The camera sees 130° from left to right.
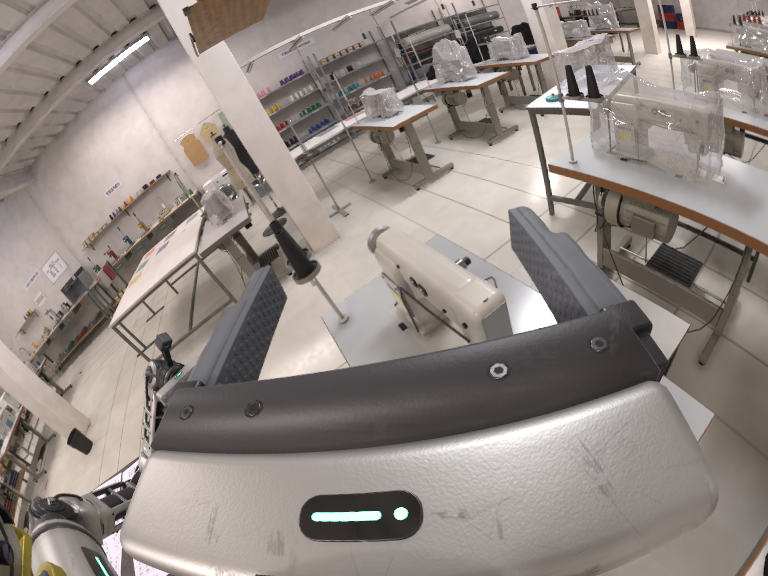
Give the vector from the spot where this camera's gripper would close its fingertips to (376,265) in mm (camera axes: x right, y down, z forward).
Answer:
(-62, -162, 2496)

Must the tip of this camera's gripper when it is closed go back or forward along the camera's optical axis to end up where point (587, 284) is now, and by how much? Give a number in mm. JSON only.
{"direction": "back", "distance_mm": 67}

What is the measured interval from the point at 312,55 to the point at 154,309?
5.554 m

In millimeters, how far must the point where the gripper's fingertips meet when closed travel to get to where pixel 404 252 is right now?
598

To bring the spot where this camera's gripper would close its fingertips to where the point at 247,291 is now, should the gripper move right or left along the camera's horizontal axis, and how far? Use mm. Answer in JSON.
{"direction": "left", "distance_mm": 62}

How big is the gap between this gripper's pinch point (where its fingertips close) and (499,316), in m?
0.447

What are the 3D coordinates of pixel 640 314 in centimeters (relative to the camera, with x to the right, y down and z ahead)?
(6.6, 0.7, 6.9)

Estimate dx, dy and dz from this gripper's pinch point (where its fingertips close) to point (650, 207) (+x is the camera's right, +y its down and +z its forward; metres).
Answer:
(1.024, -0.295, 0.840)

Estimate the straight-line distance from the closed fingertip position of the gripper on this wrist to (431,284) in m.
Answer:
0.502

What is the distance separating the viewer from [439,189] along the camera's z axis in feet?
10.349

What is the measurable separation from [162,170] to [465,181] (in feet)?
18.590

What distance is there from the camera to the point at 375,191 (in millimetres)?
3763

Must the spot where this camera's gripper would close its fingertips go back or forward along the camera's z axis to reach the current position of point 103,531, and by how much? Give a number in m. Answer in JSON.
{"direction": "forward", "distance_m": 0.173}

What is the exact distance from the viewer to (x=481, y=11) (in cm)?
636.4

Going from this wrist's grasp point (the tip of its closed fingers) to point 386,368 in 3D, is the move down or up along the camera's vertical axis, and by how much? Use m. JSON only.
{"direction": "down", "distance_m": 0.031}

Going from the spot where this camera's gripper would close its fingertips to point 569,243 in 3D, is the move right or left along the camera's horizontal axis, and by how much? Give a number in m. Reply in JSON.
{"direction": "right", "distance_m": 0.061}

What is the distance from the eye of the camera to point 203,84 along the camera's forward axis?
491.8 cm

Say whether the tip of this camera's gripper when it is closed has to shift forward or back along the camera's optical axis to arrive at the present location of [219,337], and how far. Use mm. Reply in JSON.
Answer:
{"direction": "back", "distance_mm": 37}

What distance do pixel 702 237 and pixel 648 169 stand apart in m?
1.059

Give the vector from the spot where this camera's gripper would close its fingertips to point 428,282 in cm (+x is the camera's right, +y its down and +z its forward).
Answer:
(8.4, 0.4, 50.3)
